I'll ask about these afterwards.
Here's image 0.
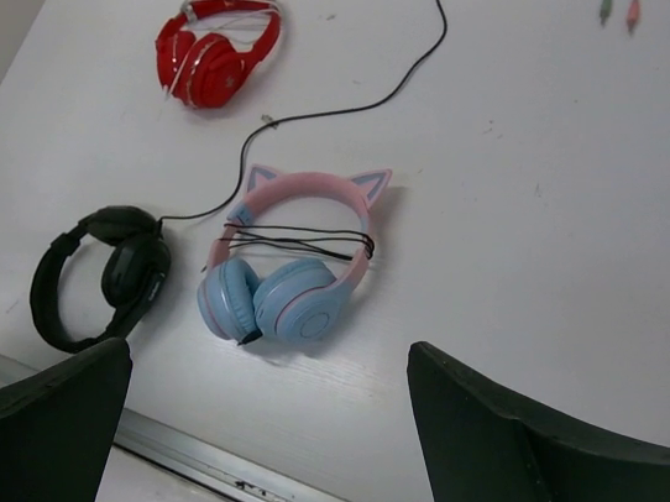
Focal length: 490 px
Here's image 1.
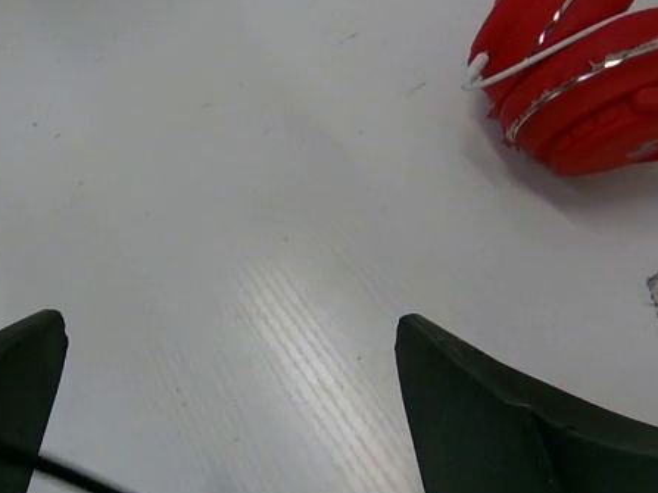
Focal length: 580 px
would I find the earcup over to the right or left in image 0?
left
